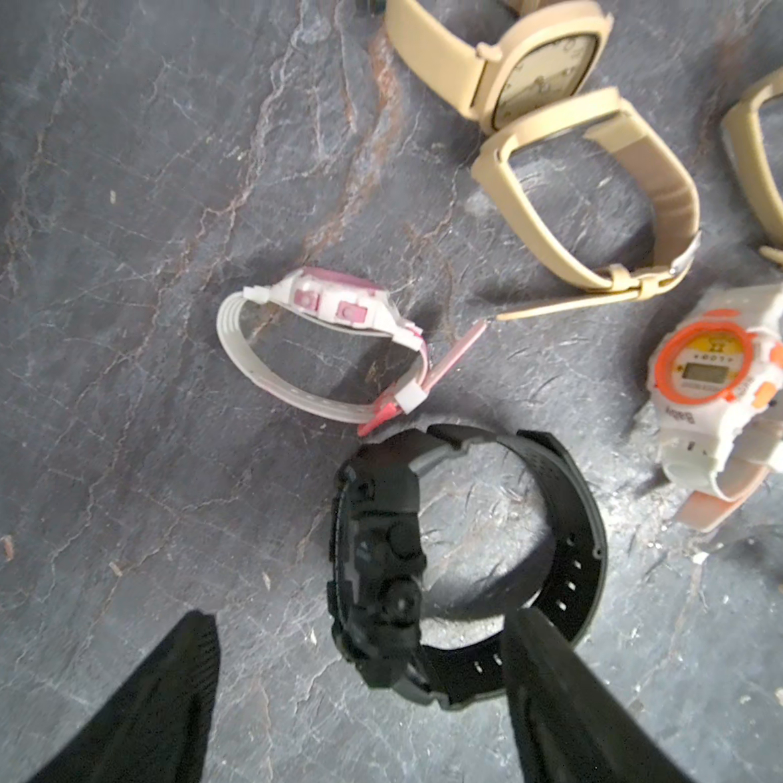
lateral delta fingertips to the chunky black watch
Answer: From here, 0.5 cm right.
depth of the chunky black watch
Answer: Roughly 10.3 cm from the viewpoint.
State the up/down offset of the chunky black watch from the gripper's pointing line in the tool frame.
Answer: Target offset 1.0 cm up.
